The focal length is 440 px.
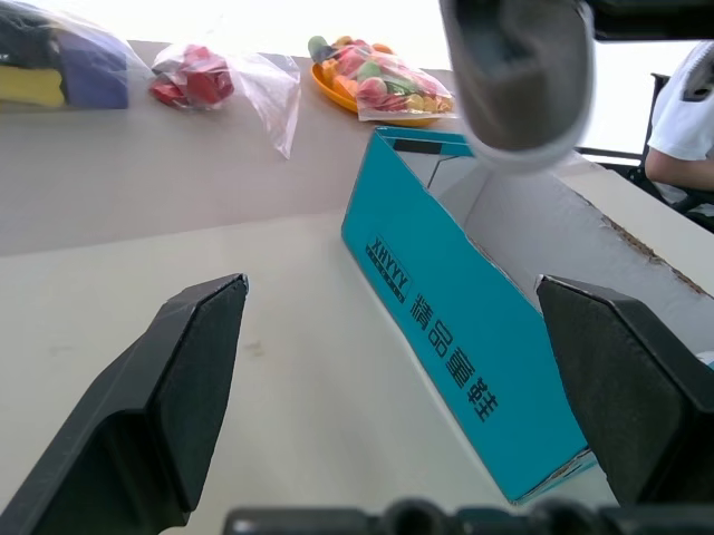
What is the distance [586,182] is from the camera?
0.63m

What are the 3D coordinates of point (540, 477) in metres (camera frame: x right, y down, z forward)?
(0.084, 0.096, 0.199)

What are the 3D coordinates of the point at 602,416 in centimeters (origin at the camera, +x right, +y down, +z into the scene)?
(4.3, 2.6, 7.6)

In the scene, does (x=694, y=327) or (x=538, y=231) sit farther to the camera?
(x=538, y=231)

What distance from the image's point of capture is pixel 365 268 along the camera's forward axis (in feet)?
1.02

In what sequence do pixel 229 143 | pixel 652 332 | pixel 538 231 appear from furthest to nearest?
pixel 229 143 → pixel 538 231 → pixel 652 332

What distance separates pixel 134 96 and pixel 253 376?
325mm

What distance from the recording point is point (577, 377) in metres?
0.09

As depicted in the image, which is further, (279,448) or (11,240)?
(11,240)

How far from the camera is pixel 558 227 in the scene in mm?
310

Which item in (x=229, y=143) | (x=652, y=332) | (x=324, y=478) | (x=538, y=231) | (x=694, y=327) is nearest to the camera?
(x=652, y=332)

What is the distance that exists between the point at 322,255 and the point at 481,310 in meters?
0.13

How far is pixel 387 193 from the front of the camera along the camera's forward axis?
0.28m

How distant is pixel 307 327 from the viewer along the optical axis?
0.27 m

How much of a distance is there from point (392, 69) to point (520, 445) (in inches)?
18.40

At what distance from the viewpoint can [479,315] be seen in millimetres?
224

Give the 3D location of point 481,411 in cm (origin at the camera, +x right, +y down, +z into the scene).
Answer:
(6.5, 7.5, 22.8)

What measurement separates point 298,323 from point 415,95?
0.37 meters

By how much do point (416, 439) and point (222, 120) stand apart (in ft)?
1.14

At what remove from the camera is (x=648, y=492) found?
0.214 feet

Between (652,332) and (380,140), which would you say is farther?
(380,140)

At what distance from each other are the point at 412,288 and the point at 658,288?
147mm

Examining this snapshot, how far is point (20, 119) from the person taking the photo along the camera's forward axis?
0.34 m
